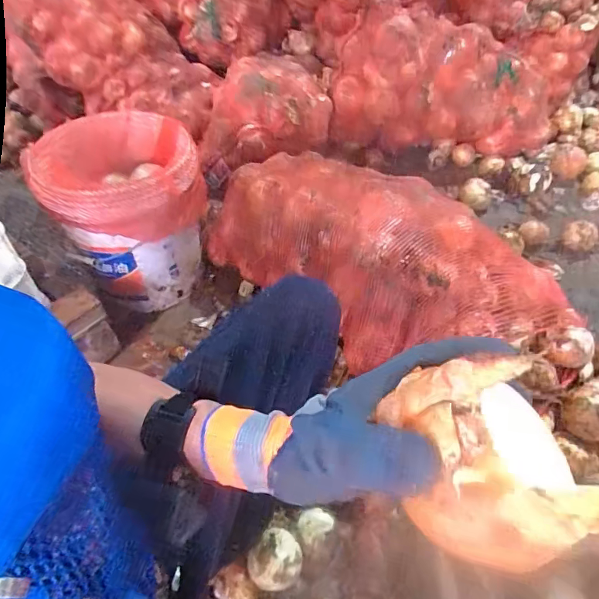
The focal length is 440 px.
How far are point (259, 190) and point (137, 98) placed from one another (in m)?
0.586

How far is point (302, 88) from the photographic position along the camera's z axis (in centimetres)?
120.5

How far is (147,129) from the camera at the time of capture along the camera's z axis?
0.920 meters

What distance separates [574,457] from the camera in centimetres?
71.8

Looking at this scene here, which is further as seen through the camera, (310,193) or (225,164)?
(225,164)

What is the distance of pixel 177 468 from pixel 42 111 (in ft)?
4.689

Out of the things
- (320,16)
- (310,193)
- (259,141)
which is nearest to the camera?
(310,193)

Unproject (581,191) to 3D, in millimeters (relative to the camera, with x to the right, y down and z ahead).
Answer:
(844, -322, 1319)

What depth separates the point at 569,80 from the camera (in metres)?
1.515

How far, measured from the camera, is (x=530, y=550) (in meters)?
0.197

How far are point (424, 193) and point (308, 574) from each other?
676 mm

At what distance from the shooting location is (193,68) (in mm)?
1263

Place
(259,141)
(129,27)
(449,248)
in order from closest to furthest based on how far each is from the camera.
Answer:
1. (449,248)
2. (259,141)
3. (129,27)

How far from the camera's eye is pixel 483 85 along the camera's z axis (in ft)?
4.051

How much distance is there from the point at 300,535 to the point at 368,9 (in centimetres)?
125.0

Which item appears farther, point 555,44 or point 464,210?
point 555,44

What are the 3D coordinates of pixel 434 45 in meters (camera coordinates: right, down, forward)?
(0.365, -0.690, 1.195)

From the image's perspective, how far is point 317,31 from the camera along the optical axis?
4.640ft

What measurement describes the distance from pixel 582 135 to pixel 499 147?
0.344 m

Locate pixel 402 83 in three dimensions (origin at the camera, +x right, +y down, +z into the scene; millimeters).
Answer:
(278, -580, 1181)

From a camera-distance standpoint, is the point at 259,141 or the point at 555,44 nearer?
the point at 259,141

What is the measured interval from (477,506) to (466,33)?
1351 mm

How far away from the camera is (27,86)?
129.9cm
